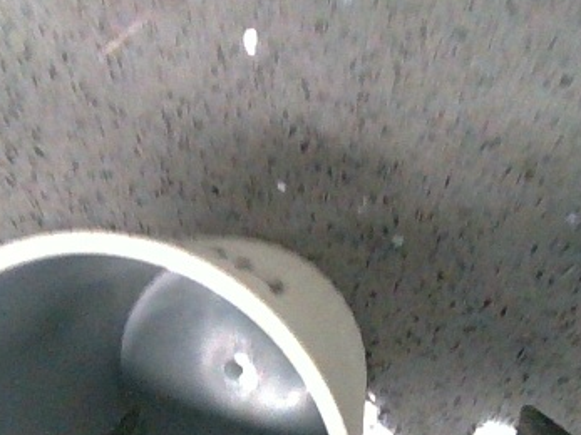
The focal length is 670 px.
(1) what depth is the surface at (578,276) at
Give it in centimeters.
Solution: Maybe 17.9 centimeters.
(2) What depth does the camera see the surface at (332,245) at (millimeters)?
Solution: Estimated at 190 millimeters.
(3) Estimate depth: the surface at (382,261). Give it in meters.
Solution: Approximately 0.187 meters.
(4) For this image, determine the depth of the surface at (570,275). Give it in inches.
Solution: 7.1 inches from the camera.
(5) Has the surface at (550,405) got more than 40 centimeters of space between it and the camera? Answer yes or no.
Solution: No
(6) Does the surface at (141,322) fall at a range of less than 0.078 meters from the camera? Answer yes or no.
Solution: No
